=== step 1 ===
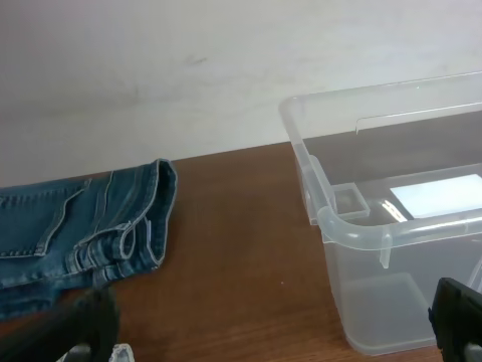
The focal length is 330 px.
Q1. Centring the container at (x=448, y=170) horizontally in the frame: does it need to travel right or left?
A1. left

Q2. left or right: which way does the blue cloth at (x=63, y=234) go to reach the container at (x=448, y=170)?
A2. right

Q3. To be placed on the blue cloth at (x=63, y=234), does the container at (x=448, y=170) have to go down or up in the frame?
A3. down

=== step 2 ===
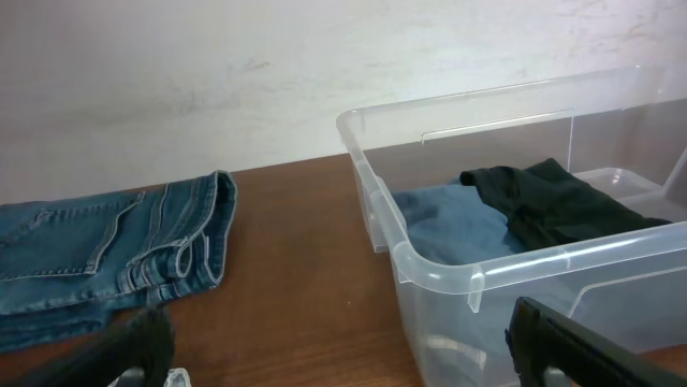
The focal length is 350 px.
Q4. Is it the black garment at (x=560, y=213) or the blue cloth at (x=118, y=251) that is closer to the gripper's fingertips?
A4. the black garment

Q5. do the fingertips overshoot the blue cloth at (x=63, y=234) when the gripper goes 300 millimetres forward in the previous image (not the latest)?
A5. yep

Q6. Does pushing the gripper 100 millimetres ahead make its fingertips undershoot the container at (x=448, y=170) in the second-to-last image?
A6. yep

